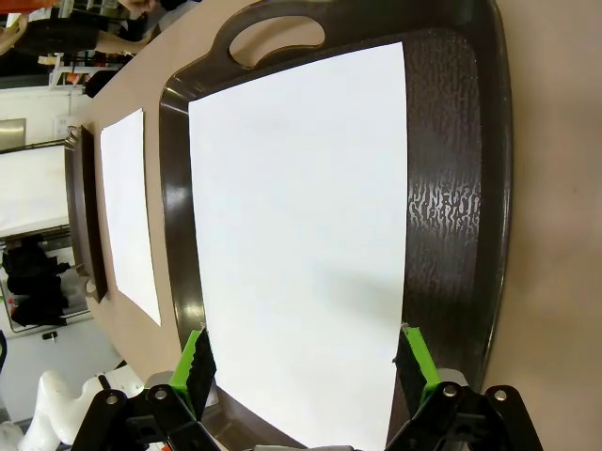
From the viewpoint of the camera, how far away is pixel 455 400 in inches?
3.23

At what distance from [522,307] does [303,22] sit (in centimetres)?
20.3

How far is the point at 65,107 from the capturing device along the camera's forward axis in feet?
10.55

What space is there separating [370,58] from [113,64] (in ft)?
10.50

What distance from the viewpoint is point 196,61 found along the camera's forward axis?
0.23 m

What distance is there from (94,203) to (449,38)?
27.31 inches

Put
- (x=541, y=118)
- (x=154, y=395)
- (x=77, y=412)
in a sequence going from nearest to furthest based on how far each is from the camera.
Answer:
(x=154, y=395) → (x=541, y=118) → (x=77, y=412)

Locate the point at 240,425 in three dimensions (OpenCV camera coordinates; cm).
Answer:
(-6.8, 21.1, 33.2)

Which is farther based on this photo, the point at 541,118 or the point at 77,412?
the point at 77,412

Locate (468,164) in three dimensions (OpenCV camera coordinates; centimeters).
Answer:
(7.6, -3.2, 13.8)

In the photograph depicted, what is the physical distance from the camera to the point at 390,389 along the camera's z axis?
0.617ft

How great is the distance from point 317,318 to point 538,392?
0.477 ft

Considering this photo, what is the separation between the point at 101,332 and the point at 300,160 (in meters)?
4.75

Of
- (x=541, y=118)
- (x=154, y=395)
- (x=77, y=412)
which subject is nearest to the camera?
(x=154, y=395)

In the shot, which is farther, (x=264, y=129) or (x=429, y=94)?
(x=264, y=129)

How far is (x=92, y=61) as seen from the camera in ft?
7.46

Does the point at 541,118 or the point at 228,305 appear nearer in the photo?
the point at 541,118

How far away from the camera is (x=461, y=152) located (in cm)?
14.0

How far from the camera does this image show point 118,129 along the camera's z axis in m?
0.46

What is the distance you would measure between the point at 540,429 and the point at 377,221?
0.15m

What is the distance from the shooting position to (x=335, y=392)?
0.22 m

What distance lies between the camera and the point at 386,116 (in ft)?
0.53

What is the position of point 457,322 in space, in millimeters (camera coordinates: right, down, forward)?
(78, 43, 153)
